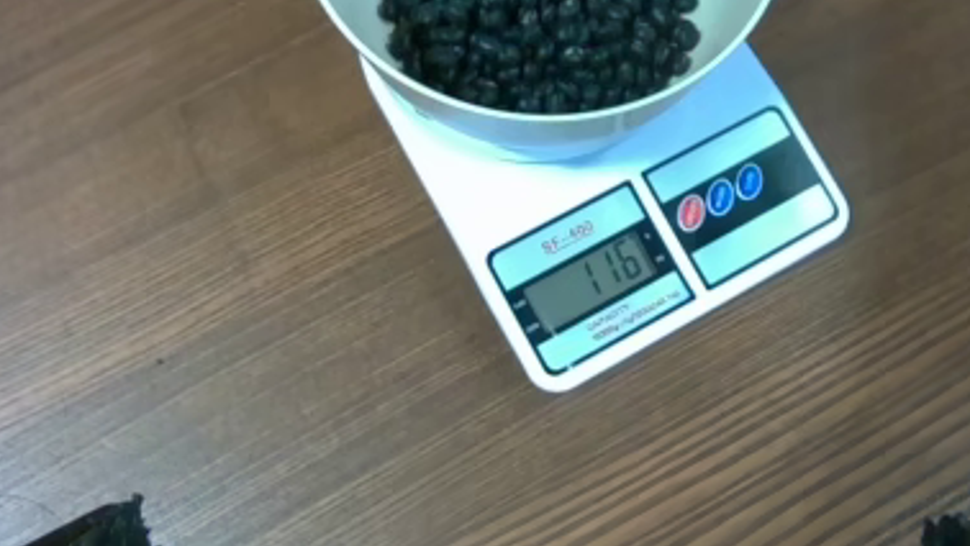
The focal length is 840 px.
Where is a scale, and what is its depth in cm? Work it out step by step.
Pixel: (622, 237)
Endpoints: (455, 234), (762, 68)
Size in pixels = √((762 - 455)² + (234 - 68)²) = 349 px
True size ≈ 14.8 cm
Depth = focal length × true size / size in pixels = 840 × 14.8 / 349 = 35.6 cm
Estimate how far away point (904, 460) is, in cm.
33.7
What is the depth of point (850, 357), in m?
0.348
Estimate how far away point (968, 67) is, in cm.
38.9
